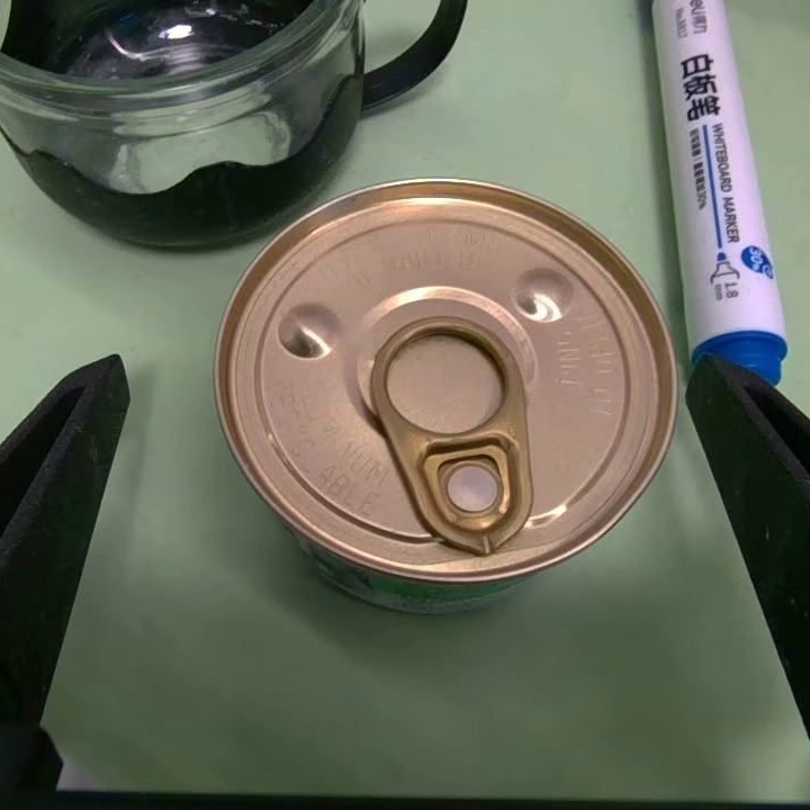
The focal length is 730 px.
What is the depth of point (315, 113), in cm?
13.1
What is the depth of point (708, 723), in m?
0.118
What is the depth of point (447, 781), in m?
0.116
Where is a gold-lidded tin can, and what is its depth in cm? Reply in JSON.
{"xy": [449, 358], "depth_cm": 10.8}
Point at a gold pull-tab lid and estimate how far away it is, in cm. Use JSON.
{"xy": [464, 468], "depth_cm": 10.0}
